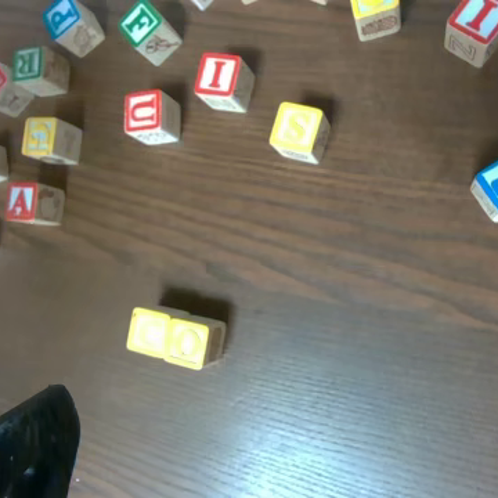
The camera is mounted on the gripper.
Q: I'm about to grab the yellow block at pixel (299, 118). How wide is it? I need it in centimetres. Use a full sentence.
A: The physical width of the yellow block at pixel (299, 118) comes out to 2.8 centimetres.
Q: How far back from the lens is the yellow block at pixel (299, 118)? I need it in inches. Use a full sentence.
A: The distance from the camera to the yellow block at pixel (299, 118) is 11.6 inches.
